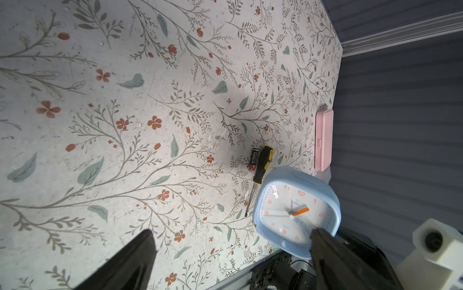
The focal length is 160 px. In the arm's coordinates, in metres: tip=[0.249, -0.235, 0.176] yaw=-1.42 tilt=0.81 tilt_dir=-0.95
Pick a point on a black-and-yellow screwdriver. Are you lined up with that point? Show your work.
Black-and-yellow screwdriver: pixel (262, 165)
Where the gripper would land if lowered straight down: (147, 174)
Gap right in the image ~ 0.218 m
Gap up in the image ~ -0.024 m (measured parallel to the ground, though from here the point appears above the landing spot)
Image right, in the arm's axes = (cos(yaw), sin(yaw)) = (cos(-1.42), sin(-1.42)) = (0.150, -0.989)
Image up, in the arm's axes = (-sin(yaw), cos(yaw)) = (0.989, 0.150)
Move = gap right * image right + gap up * image up = 0.218 * (0.150, -0.989) + (-0.024) * (0.989, 0.150) = (0.009, -0.219) m
Goal = tip + move = (0.249, -0.235) + (0.009, -0.219) = (0.258, -0.454) m
Distance to move = sqrt(0.009**2 + (-0.219)**2) = 0.219 m
Lined up (within 0.02 m)? 0.219 >= 0.02, so no
